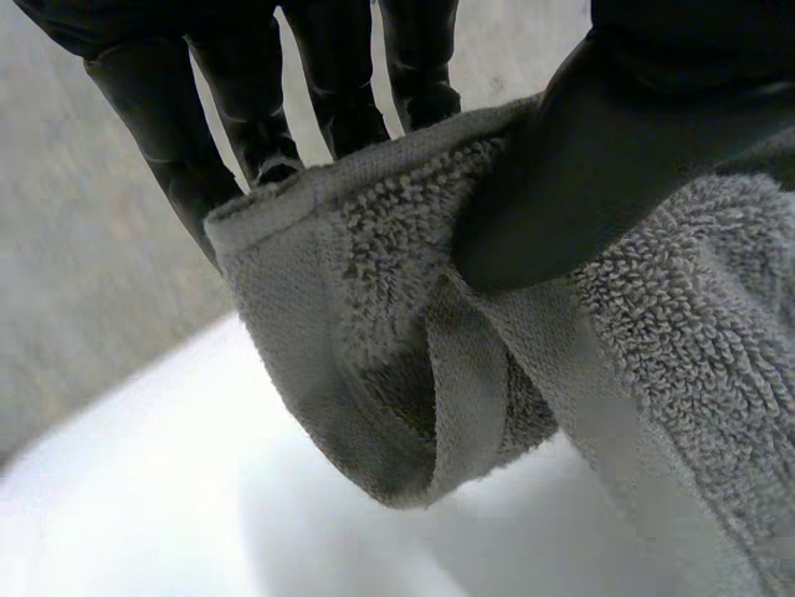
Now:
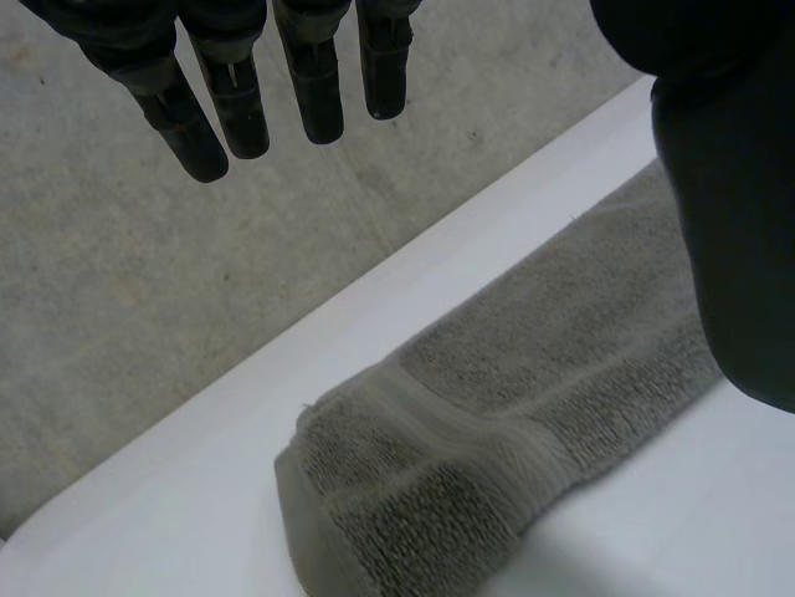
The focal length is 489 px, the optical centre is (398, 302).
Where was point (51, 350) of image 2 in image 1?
[37, 280]
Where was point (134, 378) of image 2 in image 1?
[128, 315]
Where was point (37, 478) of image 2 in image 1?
[23, 412]
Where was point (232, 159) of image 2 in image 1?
hidden
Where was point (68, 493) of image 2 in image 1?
[58, 429]
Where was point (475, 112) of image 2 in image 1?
[500, 57]
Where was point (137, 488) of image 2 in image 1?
[144, 435]
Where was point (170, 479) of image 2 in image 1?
[184, 431]
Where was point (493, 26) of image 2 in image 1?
out of view
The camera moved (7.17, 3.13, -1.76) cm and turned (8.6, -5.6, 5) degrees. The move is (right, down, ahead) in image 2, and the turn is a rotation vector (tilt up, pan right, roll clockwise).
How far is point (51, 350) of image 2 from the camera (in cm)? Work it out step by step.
Match in image 1: (37, 280)
Lens distortion: small
With the camera's turn undone = (37, 280) rotated by (-8.6, 5.6, -5) degrees = (106, 381)
Disparity in x = 106 − 51 = 55 px
Pixels from centre = 106 − 398 = -292 px
Depth = (focal length × move right − pixels from centre × move ahead) / disparity = (489 × 7.17 − (-292) × (-1.76)) / 55 = (3506.13 − 513.92) / 55 = 2992.21 / 55 = 54.4 cm
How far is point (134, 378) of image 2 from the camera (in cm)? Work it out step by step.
Match in image 1: (128, 315)
Lens distortion: small
With the camera's turn undone = (128, 315) rotated by (-8.6, 5.6, -5) degrees = (188, 408)
Disparity in x = 188 − 134 = 54 px
Pixels from centre = 188 − 398 = -210 px
Depth = (focal length × move right − pixels from centre × move ahead) / disparity = (489 × 7.17 − (-210) × (-1.76)) / 54 = (3506.13 − 369.6) / 54 = 3136.53 / 54 = 58.1 cm
